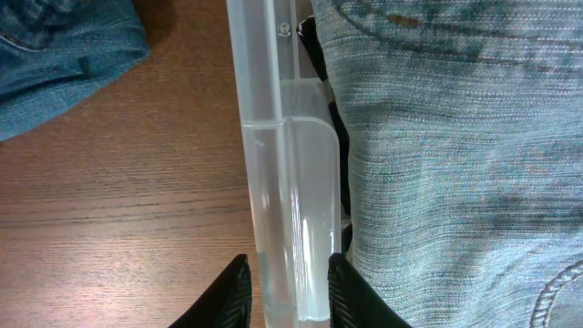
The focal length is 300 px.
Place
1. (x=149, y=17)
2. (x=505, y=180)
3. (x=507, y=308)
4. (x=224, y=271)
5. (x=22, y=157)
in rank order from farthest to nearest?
(x=22, y=157) > (x=149, y=17) > (x=507, y=308) > (x=505, y=180) > (x=224, y=271)

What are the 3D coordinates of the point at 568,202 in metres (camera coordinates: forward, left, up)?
(0.112, -0.106, -0.015)

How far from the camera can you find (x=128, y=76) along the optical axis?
190mm

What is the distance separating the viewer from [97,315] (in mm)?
251

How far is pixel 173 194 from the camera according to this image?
8.54 inches

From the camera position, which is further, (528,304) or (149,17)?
(149,17)

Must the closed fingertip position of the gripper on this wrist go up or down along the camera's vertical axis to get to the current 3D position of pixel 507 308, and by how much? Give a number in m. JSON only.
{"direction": "down", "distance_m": 0.028}

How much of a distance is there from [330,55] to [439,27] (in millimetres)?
33

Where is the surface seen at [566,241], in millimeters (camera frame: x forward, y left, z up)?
(116, -108, -31)

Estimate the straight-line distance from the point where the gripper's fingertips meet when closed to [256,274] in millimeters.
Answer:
160

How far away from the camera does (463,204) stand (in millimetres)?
103

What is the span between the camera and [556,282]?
4.89 inches

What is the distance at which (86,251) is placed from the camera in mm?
231

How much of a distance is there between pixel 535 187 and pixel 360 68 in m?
0.08

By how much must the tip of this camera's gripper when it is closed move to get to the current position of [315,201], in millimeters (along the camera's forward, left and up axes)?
(15, -10, 20)

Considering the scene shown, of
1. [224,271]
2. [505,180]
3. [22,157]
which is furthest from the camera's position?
[22,157]

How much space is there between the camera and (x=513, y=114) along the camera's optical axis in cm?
8.8

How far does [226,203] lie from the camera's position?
22.0 centimetres

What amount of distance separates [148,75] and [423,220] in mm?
182

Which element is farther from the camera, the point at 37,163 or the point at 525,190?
the point at 37,163

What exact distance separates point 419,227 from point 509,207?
0.04m

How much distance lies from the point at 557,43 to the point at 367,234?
0.250 feet

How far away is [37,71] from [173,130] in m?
0.08

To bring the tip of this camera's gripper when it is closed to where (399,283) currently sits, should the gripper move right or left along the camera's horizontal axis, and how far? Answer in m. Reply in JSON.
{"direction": "right", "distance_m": 0.040}

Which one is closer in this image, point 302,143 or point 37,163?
point 302,143

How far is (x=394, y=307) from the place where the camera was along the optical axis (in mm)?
109

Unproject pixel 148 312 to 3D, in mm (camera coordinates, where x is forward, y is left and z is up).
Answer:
(251, 124, -127)
